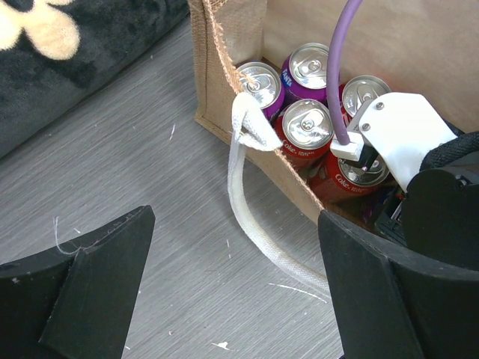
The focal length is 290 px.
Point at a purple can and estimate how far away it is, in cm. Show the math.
Position in the image: (303, 71)
Edge pixels: (305, 44), (305, 98)
Size in the image = 98 - 44 = 54 px
Actual size ~ 5.8 cm
Depth = focal length * actual size / size in the image = 290 * 5.8 / 54 = 31.1 cm
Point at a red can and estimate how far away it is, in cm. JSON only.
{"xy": [337, 182], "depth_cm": 30.2}
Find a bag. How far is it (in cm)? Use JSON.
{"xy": [415, 44], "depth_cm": 28.6}
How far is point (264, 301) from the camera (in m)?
0.383
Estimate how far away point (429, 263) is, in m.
0.082
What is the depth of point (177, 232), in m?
0.395
